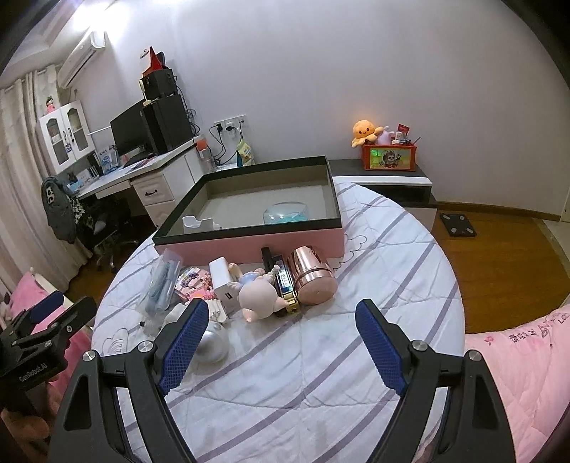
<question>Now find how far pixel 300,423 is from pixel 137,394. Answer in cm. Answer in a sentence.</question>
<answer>I get 15.1 centimeters.</answer>
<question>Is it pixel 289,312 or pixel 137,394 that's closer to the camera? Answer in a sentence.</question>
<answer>Pixel 137,394 is closer.</answer>
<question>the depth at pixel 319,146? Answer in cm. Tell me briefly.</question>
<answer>134.0 centimeters from the camera.</answer>
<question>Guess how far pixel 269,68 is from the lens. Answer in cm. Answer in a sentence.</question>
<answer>It's roughly 104.2 centimeters from the lens.</answer>
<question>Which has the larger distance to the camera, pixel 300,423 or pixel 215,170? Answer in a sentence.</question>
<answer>Pixel 215,170 is further away.</answer>
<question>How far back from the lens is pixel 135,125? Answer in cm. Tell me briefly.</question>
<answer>Roughly 124.8 centimeters.</answer>
